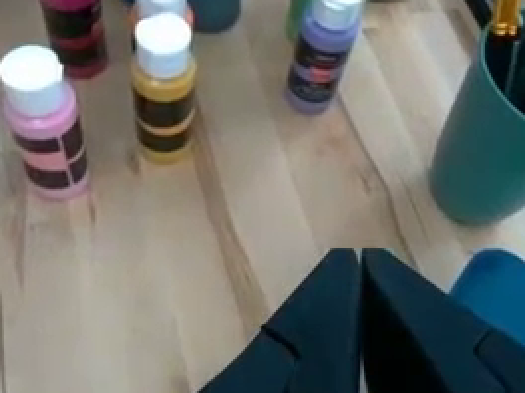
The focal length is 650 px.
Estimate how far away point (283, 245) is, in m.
0.38
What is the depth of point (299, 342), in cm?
7.2
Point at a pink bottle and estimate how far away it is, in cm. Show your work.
Location: (42, 116)
Opposite edges: (12, 133), (77, 112)
Size in pixels = sqrt((77 - 12)^2 + (133 - 112)^2) = 68 px
True size: about 3.1 cm
Distance from the camera = focal length * true size / size in pixels = 650 * 3.1 / 68 = 29.6 cm
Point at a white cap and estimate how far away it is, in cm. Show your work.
Location: (28, 70)
Opposite edges: (22, 46), (44, 114)
Size in pixels = sqrt((44 - 22)^2 + (114 - 46)^2) = 71 px
True size: about 3.3 cm
Distance from the camera = focal length * true size / size in pixels = 650 * 3.3 / 71 = 30.2 cm
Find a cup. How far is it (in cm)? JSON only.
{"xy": [502, 157], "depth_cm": 33.2}
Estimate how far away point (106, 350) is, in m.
0.33
